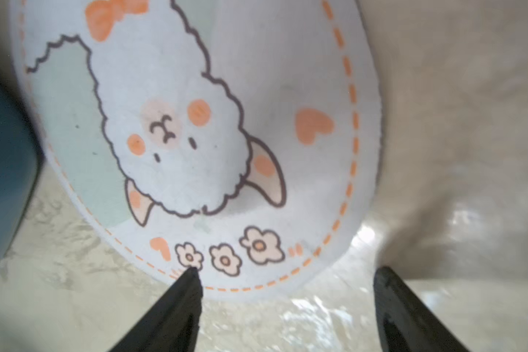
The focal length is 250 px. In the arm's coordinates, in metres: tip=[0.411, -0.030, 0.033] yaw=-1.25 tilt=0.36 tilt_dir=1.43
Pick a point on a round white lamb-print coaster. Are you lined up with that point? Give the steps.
Round white lamb-print coaster: pixel (195, 68)
Where the gripper would land: (300, 256)
Offset right in the image: about -0.041 m
Offset up in the image: about 0.074 m
Image right, in the arm's axes = (cos(yaw), sin(yaw)) = (cos(-1.25), sin(-1.25)) = (0.315, -0.949)
Image up, in the arm's axes = (-sin(yaw), cos(yaw)) = (0.949, 0.315)
Move = offset right * image right + offset up * image up = -0.041 * (0.315, -0.949) + 0.074 * (0.949, 0.315) = (0.057, 0.062) m
New position = tip + move = (0.411, -0.030) + (0.057, 0.062) = (0.468, 0.032) m
Distance to move = sqrt(0.057^2 + 0.062^2) = 0.084 m
Lined up (within 0.02 m)? 0.084 >= 0.02, so no
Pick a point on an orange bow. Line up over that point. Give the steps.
Orange bow: pixel (105, 12)
Where the gripper would land: (300, 256)
Offset right in the image: about -0.079 m
Offset up in the image: about 0.094 m
Image right, in the arm's axes = (cos(yaw), sin(yaw)) = (cos(-1.25), sin(-1.25)) = (0.315, -0.949)
Image up, in the arm's axes = (-sin(yaw), cos(yaw)) = (0.949, 0.315)
Move = offset right * image right + offset up * image up = -0.079 * (0.315, -0.949) + 0.094 * (0.949, 0.315) = (0.064, 0.105) m
New position = tip + move = (0.411, -0.030) + (0.064, 0.105) = (0.475, 0.075) m
Distance to move = sqrt(0.064^2 + 0.105^2) = 0.123 m
Already lined up (within 0.02 m)? 0.123 >= 0.02, so no
